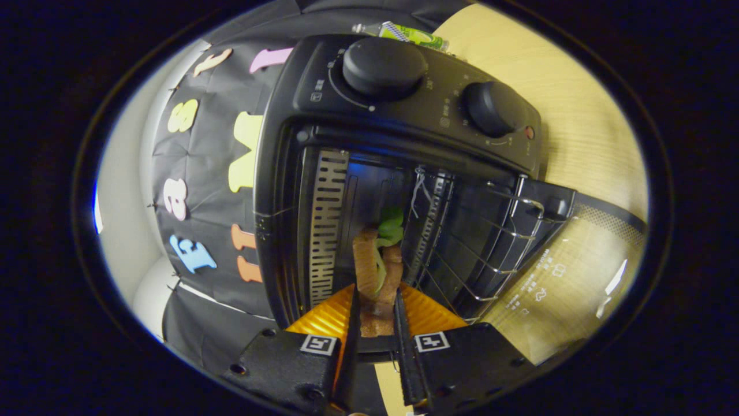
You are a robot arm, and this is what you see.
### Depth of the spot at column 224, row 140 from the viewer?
Estimated at 478 mm.

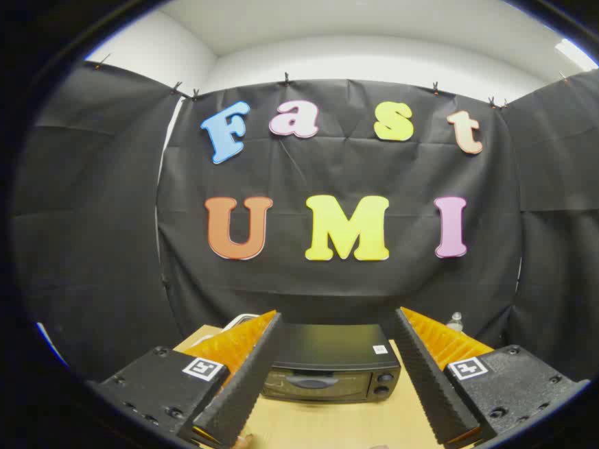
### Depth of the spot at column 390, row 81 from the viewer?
Estimated at 887 mm.

